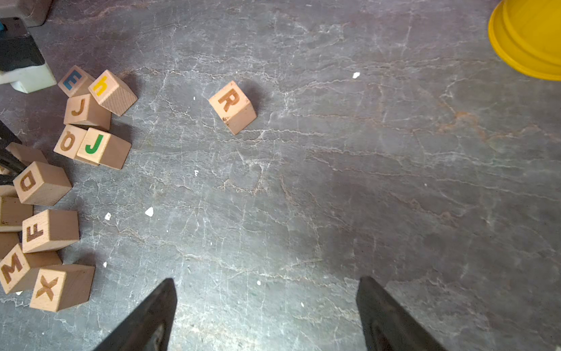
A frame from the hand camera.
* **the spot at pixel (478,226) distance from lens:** 18.8 cm
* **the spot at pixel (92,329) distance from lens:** 20.5 cm
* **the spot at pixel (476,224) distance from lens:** 18.8 cm
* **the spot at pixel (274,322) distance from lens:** 19.0 cm
